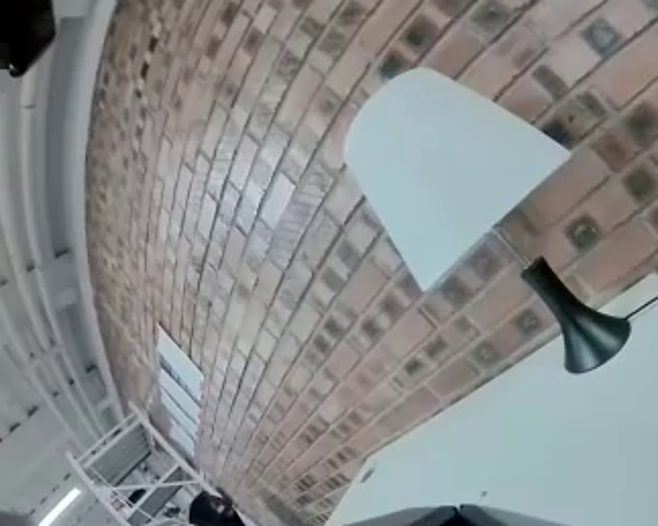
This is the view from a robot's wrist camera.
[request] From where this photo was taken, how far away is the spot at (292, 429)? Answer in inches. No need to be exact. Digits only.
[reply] 37
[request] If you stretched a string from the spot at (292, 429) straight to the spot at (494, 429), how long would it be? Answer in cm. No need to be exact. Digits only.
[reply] 78
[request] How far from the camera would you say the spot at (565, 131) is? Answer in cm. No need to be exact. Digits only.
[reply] 32
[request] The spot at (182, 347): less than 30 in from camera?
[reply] No
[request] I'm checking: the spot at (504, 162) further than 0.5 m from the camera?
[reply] No
